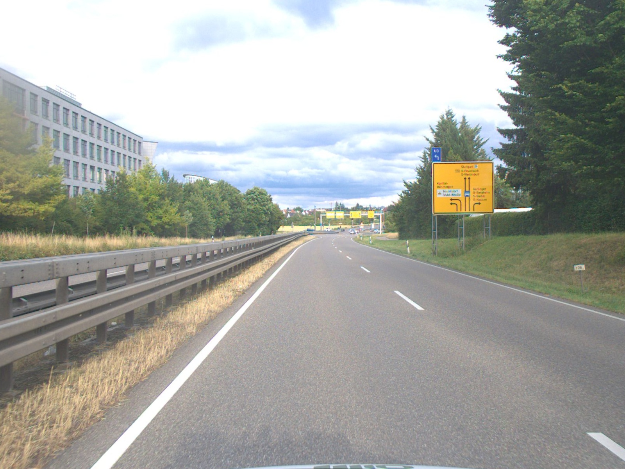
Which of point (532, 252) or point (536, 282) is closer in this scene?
point (536, 282)

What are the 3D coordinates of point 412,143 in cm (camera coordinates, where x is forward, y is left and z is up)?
(4163, -664, 575)

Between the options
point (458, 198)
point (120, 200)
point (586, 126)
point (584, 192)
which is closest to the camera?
point (586, 126)

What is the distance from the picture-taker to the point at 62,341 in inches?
238

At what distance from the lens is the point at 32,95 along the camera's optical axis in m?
78.9

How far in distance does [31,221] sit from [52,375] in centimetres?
5278

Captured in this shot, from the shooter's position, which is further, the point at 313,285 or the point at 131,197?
the point at 131,197

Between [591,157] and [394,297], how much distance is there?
8.79 m

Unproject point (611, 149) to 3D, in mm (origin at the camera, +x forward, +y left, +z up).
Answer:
(18851, -9069, 2461)

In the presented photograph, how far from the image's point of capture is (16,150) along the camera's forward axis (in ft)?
152

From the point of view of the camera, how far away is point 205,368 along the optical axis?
280 inches

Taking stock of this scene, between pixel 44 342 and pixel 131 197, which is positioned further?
pixel 131 197

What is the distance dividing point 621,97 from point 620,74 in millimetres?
695

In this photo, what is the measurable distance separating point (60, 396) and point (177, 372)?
152 centimetres

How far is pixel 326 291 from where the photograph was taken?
16.4 metres

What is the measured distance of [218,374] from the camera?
6.82 meters

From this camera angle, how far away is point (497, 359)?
7.65 m

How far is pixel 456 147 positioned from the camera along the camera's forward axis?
71874mm

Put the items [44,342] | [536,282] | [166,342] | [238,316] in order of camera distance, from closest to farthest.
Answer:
[44,342], [166,342], [238,316], [536,282]

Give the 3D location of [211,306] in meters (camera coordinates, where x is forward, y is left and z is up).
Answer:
(12.02, 1.90, -1.31)

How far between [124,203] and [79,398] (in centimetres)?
7023

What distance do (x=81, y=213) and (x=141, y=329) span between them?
6354 centimetres

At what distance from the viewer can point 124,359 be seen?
7.14m
